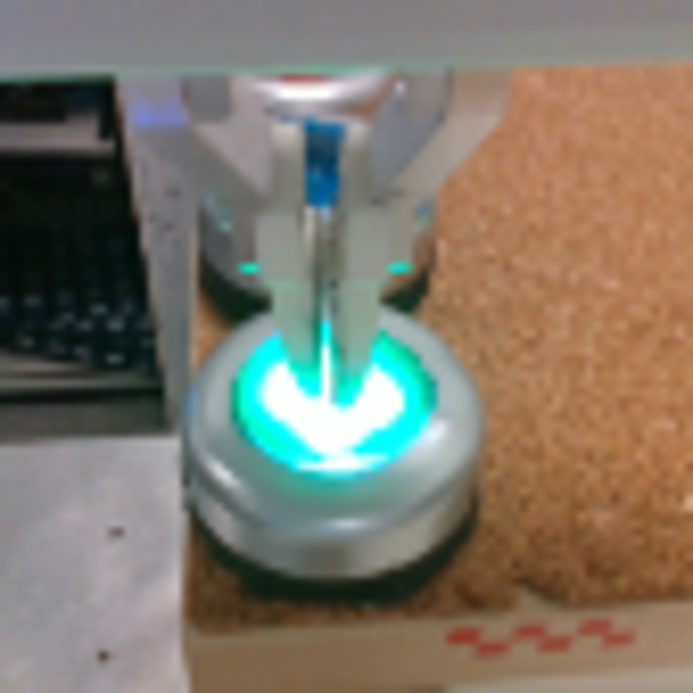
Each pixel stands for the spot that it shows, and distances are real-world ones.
spatial distance point 507,631 to point 325,474 - 6 cm
point 672,573 to point 325,474 depth separation - 3 cm
point 598,556/point 20,606 farther from lens - point 20,606
point 391,334–point 672,573 distance - 9 cm
camera-to-point 391,334 distance - 21 cm
